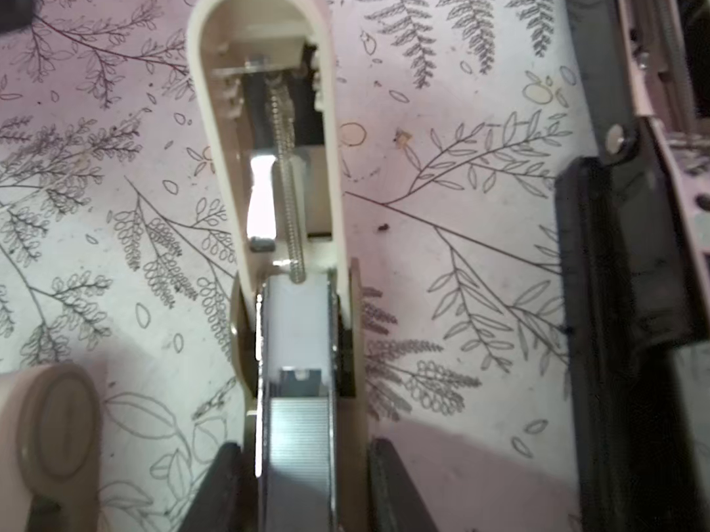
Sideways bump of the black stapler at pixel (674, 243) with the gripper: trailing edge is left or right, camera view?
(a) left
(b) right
a
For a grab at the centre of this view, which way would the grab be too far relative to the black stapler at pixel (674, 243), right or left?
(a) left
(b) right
a
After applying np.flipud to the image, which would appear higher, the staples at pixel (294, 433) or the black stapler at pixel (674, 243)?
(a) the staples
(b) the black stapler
a
